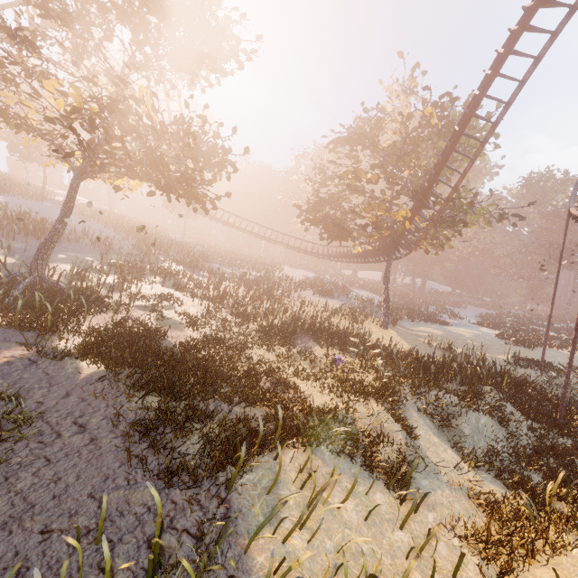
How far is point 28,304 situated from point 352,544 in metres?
13.5

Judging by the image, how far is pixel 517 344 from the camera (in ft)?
89.0

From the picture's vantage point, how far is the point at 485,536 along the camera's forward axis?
7250 millimetres

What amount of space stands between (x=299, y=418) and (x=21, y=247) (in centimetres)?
1943

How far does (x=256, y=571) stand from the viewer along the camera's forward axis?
4.67 metres

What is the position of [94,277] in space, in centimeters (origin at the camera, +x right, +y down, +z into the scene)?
(-1134, -66, 1684)

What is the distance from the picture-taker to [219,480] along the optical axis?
5996 mm

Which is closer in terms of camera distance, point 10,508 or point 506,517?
point 10,508

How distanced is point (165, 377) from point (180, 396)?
138 cm

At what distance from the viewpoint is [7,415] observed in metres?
6.02

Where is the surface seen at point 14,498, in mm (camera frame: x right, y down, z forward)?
(-4450, 3394, 4691)

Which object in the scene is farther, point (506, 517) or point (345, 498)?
point (506, 517)

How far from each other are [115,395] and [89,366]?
5.89 ft

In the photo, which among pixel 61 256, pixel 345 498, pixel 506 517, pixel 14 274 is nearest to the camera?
pixel 345 498

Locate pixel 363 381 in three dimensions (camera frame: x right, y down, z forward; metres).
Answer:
(3.50, 4.34, 13.56)

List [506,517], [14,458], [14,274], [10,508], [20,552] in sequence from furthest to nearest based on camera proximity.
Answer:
[14,274] > [506,517] > [14,458] > [10,508] > [20,552]

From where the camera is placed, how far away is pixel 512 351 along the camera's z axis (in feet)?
81.0

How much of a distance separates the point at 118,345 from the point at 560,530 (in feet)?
45.0

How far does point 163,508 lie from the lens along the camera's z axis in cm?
512

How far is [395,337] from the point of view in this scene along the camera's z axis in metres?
24.1

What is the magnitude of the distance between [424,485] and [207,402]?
6874 mm

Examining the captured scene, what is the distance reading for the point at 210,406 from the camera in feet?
27.8

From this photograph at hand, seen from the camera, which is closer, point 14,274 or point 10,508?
point 10,508
